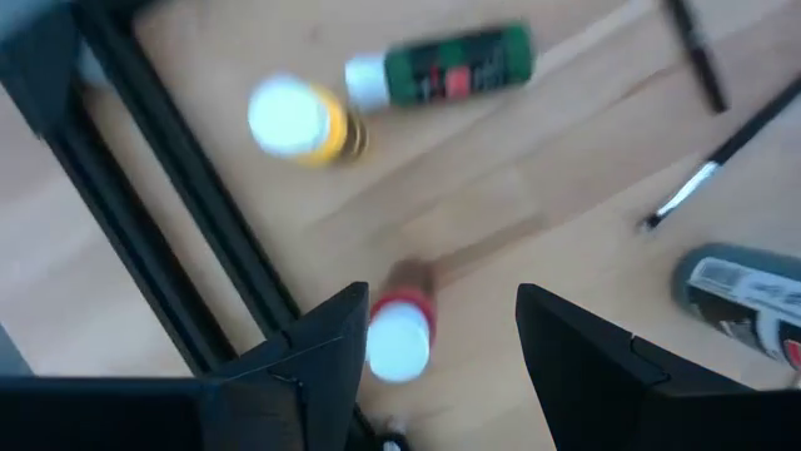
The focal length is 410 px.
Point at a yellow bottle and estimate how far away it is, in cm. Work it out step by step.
Position in the image: (297, 120)
Opposite edges: (293, 159), (321, 88)
Size in the image = √((321 - 293)² + (159 - 88)²) = 76 px
Actual size ≈ 3.2 cm
Depth = focal length · actual size / size in the image = 410 · 3.2 / 76 = 17.3 cm
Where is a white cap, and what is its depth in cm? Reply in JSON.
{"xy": [401, 338], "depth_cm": 16.1}
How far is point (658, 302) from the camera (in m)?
0.249
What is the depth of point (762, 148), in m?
0.234
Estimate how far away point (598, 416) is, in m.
0.068
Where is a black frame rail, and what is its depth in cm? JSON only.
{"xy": [207, 204], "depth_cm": 24.7}
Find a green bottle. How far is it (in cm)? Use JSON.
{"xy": [444, 68], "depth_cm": 21.1}
